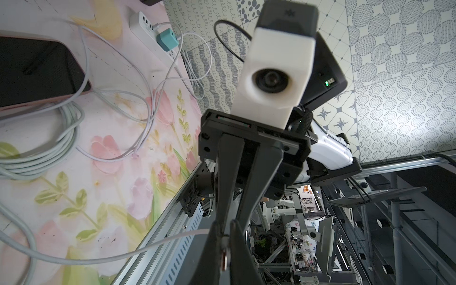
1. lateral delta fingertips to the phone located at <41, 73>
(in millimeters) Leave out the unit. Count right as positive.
-235
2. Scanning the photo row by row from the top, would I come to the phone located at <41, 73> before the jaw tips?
Yes
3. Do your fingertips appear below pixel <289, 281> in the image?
No
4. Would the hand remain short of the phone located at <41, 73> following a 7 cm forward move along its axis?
Yes
